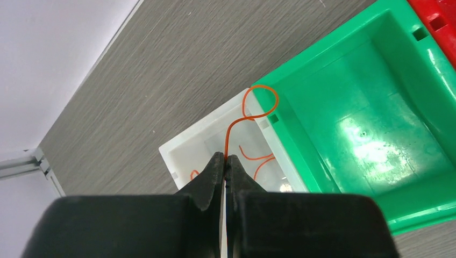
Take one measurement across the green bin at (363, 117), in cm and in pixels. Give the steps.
True span ≈ 18.0 cm
Opposite edges: (321, 39), (443, 221)
Span in the image = sqrt((443 - 321)^2 + (221 - 39)^2) = 219 px
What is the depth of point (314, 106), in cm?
25.1
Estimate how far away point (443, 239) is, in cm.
22.1
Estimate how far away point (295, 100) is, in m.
0.26
